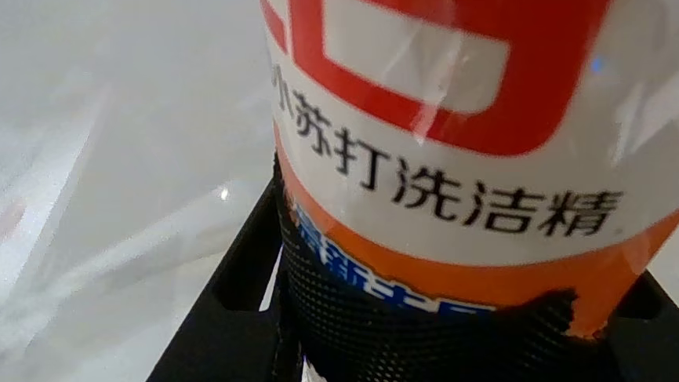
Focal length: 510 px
Input: How far does the camera sit from the spot at pixel (56, 342)? Report lengths in centimetres. Reply in plain English.
Output: From the viewpoint of this photo, the spot at pixel (56, 342) is 50.5 cm away.
Input: The spot at pixel (198, 213): less than 60 cm from camera? Return a boolean.
Output: True
Input: What's the range from the camera to the spot at pixel (114, 228)? Report lengths in centimetres. Reply in plain English.
Output: From the lens, the spot at pixel (114, 228) is about 45.0 cm away.
Input: How far is the spot at pixel (84, 188) from where the picture was taken? Report lengths in centimetres. Reply in plain English.
Output: The distance between the lens and the spot at pixel (84, 188) is 42.9 cm.
Input: Would you say the spot at pixel (64, 343) or the spot at pixel (154, 178) is farther from the camera? Reply in plain English.
Output: Comparing the spot at pixel (154, 178) and the spot at pixel (64, 343), the more distant object is the spot at pixel (64, 343).
